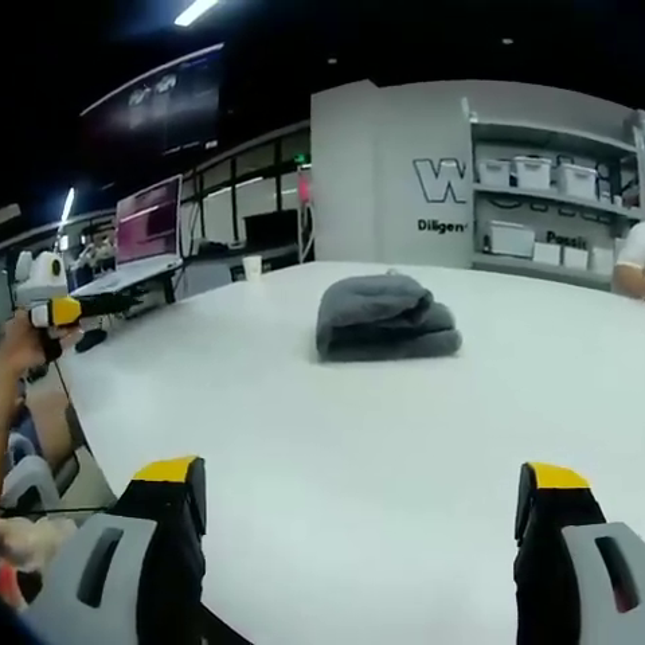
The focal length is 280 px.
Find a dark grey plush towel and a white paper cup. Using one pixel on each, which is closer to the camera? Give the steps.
Dark grey plush towel: at (374, 316), depth: about 36.2 cm
White paper cup: at (251, 262), depth: about 95.2 cm
Comparison: 36.2 < 95.2
Closer: dark grey plush towel
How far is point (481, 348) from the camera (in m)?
0.401
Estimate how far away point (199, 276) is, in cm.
210.1
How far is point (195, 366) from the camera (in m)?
0.378
